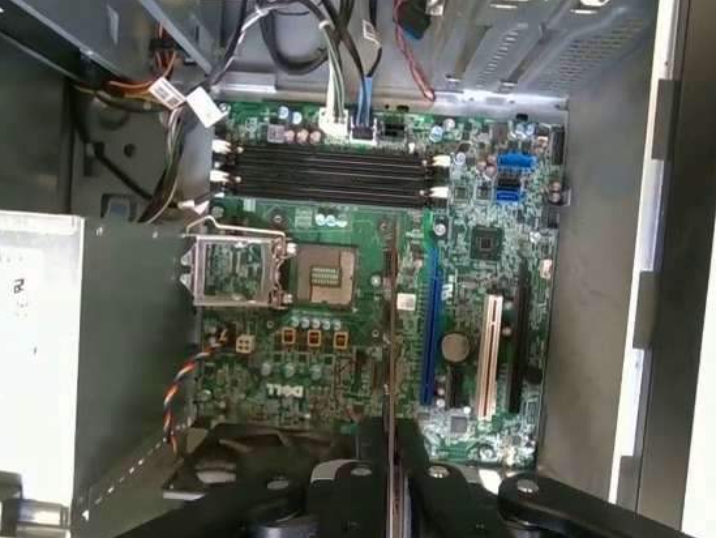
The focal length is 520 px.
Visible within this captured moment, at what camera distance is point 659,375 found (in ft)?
0.682

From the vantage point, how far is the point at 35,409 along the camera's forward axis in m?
0.226

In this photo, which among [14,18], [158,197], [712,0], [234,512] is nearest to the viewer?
[234,512]

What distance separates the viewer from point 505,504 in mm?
106

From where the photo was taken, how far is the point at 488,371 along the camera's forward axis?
35.3 cm

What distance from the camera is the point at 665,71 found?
0.674ft

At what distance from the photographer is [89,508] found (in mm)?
240

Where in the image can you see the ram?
(394,334)

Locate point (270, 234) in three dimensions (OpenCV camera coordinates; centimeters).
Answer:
(-6.1, -2.4, 36.0)

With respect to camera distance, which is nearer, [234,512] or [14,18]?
[234,512]

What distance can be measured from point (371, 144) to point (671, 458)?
0.250 meters

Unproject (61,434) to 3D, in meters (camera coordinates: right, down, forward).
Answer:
(-0.132, 0.074, 0.226)

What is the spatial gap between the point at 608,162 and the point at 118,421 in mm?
302

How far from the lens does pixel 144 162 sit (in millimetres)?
371

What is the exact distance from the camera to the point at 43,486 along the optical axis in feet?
0.743

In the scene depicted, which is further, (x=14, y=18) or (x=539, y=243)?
(x=539, y=243)

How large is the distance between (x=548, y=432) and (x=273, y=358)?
0.648 feet

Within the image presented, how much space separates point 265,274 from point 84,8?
186mm
